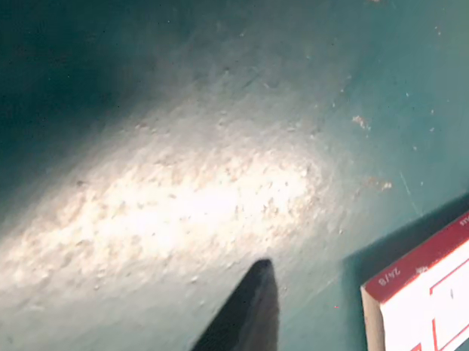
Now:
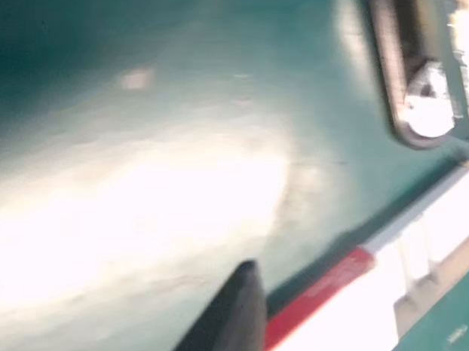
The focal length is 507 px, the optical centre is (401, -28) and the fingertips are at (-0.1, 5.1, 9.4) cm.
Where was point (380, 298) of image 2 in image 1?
out of view
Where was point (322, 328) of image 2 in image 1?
[467, 259]
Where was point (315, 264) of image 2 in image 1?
[465, 197]
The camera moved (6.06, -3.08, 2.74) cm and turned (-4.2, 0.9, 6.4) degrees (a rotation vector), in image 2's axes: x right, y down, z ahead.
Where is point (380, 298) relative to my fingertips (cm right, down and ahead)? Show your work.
In image 1: out of view, so can't triangulate
Depth ≈ 18.6 cm
Right of the camera ≈ -0.8 cm
Down from the camera ≈ 11.2 cm
Offset = (right, down, depth) - fingertips = (-0.8, 11.2, 18.6) - (-0.1, 5.1, 9.4) = (-0.7, 6.1, 9.2) cm
Between the fingers? no
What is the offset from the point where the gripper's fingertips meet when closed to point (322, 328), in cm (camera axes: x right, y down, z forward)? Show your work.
In image 1: (467, 259)
Lens distortion: small
Corrected for the turn = (467, 259) rotated by (4.2, -0.9, -6.4) degrees = (485, 203)
Shift in x = 485 - 322 = 163 px
Pixels from centre = 485 - 401 = 84 px
Depth = (focal length · move right - pixels from centre · move ahead) / shift = (507 · 6.06 - 84 · 2.74) / 163 = (3072.42 - 230.16) / 163 = 2842.26 / 163 = 17.4 cm
Right of the camera ≈ -2.7 cm
Down from the camera ≈ 11.4 cm
Offset = (right, down, depth) - fingertips = (-2.7, 11.4, 17.4) - (-0.1, 5.1, 9.4) = (-2.6, 6.3, 8.0) cm
Between the fingers? no
